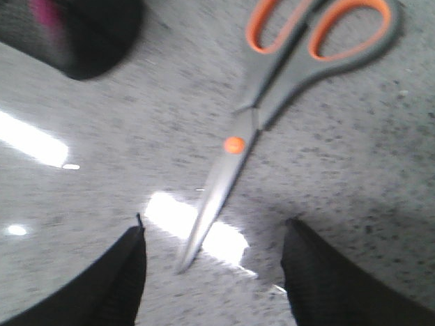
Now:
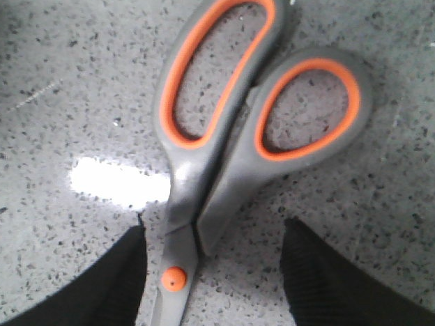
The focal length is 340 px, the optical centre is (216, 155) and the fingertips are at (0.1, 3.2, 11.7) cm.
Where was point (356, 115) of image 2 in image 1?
[386, 28]
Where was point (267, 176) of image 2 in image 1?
[314, 71]
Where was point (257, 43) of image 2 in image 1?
out of view
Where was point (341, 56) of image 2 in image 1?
out of view
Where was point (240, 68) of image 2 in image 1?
out of view
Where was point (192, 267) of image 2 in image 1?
[248, 139]
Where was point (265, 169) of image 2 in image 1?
[314, 66]
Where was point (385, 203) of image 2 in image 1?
[406, 103]
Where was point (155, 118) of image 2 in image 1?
[242, 38]
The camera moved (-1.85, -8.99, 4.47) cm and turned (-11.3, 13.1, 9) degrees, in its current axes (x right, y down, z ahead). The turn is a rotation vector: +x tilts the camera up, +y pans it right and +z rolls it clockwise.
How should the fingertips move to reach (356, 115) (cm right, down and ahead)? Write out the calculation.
In image 1: (386, 28)
Lens distortion: small
Corrected for the turn = (386, 28) rotated by (11.3, -13.1, -9) degrees = (283, -62)
Disparity in y = -62 - 115 = -177 px
Pixels from centre = -62 - 155 = -217 px
Depth = (focal length * move down - pixels from centre * move ahead) / disparity = (340 * (-8.99) - (-217) * 4.47) / (-177) = (-3056.6 - (-969.99)) / (-177) = -2086.61 / (-177) = 11.8 cm
Right of the camera = (x - centre x) * depth / focal length = (356 - 216) * 11.8 / 340 = 4.9 cm
Down from the camera = (y - centre y) * depth / focal length = (115 - 155) * 11.8 / 340 = -1.4 cm
Offset = (right, down, depth) - fingertips = (4.9, -1.4, 11.8) - (0.1, 3.2, 11.7) = (4.8, -4.6, 0.1) cm
Between the fingers? no
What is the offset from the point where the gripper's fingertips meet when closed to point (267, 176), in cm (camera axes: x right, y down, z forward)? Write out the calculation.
In image 1: (314, 71)
Lens distortion: small
Corrected for the turn = (314, 71) rotated by (11.3, -13.1, -9) degrees = (218, -9)
Disparity in y = -9 - 176 = -185 px
Pixels from centre = -9 - 155 = -164 px
Depth = (focal length * move down - pixels from centre * move ahead) / disparity = (340 * (-8.99) - (-164) * 4.47) / (-185) = (-3056.6 - (-733.08)) / (-185) = -2323.52 / (-185) = 12.6 cm
Right of the camera = (x - centre x) * depth / focal length = (267 - 216) * 12.6 / 340 = 1.9 cm
Down from the camera = (y - centre y) * depth / focal length = (176 - 155) * 12.6 / 340 = 0.8 cm
Offset = (right, down, depth) - fingertips = (1.9, 0.8, 12.6) - (0.1, 3.2, 11.7) = (1.8, -2.4, 0.9) cm
Between the fingers? no
